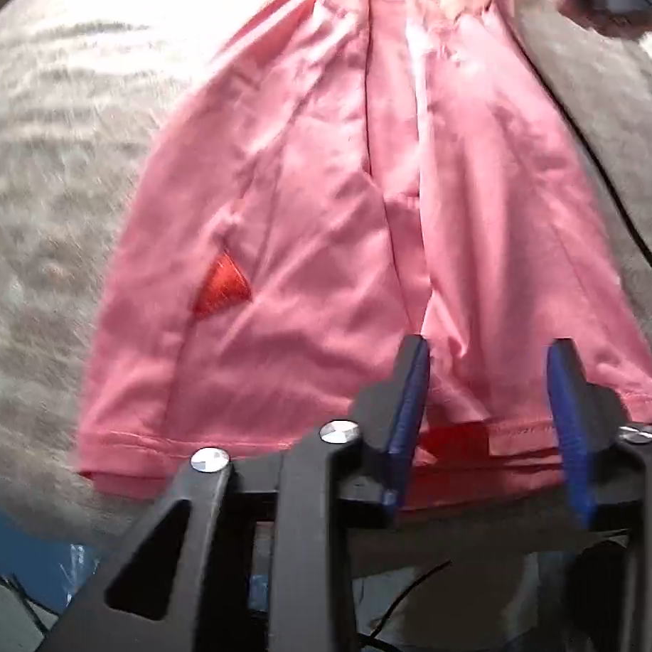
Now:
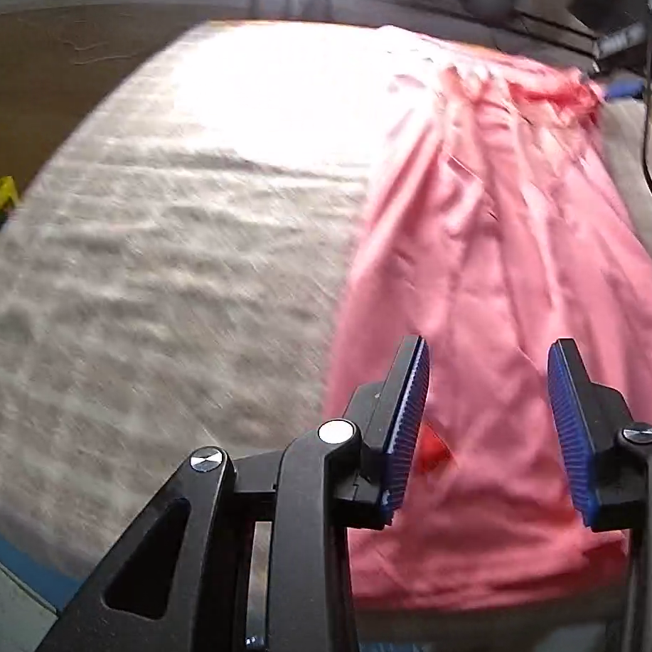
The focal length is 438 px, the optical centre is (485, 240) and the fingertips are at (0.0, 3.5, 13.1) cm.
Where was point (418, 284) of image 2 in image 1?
[255, 108]
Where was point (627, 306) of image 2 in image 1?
[516, 140]
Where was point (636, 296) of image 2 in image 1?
[529, 131]
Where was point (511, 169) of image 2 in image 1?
[398, 16]
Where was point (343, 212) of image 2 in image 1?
[200, 54]
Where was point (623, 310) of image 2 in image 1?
[511, 144]
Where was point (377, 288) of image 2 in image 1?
[203, 106]
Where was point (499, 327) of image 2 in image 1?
[342, 149]
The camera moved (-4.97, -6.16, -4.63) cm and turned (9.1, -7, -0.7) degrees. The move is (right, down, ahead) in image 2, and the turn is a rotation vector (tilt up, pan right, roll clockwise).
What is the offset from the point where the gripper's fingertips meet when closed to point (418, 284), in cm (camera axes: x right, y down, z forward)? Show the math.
In image 1: (255, 108)
Lens distortion: too large to triangulate
Estimated depth: about 25.5 cm
Right of the camera = (x - centre x) * depth / focal length = (418 - 485) * 25.5 / 438 = -3.9 cm
Down from the camera = (y - centre y) * depth / focal length = (284 - 240) * 25.5 / 438 = 2.6 cm
From the fingertips = (right, down, depth) - fingertips = (-3.9, 2.6, 25.5) - (0.0, 3.5, 13.1) = (-3.9, -0.9, 12.4) cm
Between the fingers? no
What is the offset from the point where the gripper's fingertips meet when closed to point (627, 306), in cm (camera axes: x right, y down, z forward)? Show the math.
In image 1: (516, 140)
Lens distortion: small
Without the rotation = (516, 140) rotated by (-9.1, 7, 0.7) degrees = (570, 211)
Shift in y = 211 - 306 = -95 px
Pixels from centre = 211 - 240 = -29 px
Depth = (focal length * move down - pixels from centre * move ahead) / shift = (438 * (-6.16) - (-29) * (-4.63)) / (-95) = (-2698.08 - 134.27) / (-95) = -2832.35 / (-95) = 29.8 cm
Right of the camera: about 10.1 cm
Down from the camera: about 4.6 cm
From the fingertips = (right, down, depth) - fingertips = (10.1, 4.6, 29.8) - (0.0, 3.5, 13.1) = (10.1, 1.1, 16.7) cm
Between the fingers? no
